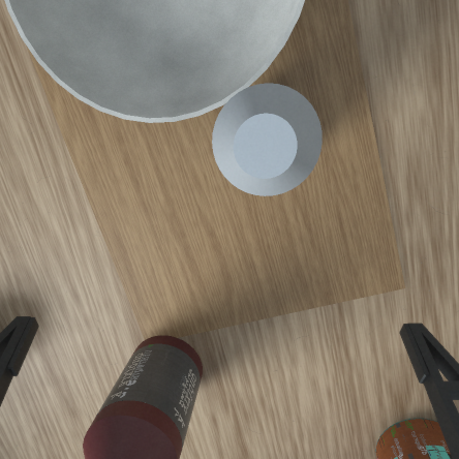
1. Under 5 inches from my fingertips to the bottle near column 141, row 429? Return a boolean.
false
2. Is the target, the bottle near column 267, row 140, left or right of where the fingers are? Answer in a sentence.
To center on the bottle near column 267, row 140, the arm must translate right.
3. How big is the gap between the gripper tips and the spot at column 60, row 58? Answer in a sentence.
The spot at column 60, row 58 lies roughly 9.7 inches from the fingertips.
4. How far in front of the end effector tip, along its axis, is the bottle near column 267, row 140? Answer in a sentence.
Depth-wise, along the approach, the bottle near column 267, row 140 lies in front of the fingers by 4.1 inches.
